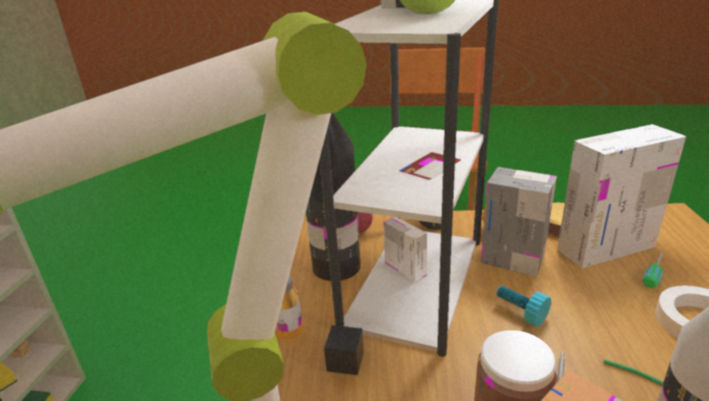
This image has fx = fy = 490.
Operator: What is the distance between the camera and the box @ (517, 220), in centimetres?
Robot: Approx. 80 cm
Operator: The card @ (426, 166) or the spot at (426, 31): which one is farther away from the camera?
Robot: The card @ (426, 166)
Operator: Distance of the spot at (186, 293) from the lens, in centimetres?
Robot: Approx. 211 cm
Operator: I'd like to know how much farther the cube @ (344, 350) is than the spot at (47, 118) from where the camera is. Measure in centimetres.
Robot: Approx. 31 cm
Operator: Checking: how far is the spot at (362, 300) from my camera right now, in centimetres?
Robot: Approx. 79 cm
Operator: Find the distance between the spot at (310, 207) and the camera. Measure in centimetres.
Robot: Approx. 80 cm
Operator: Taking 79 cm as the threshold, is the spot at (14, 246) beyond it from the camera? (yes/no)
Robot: Yes
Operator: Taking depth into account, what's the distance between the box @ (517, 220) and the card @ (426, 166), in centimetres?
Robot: Approx. 20 cm
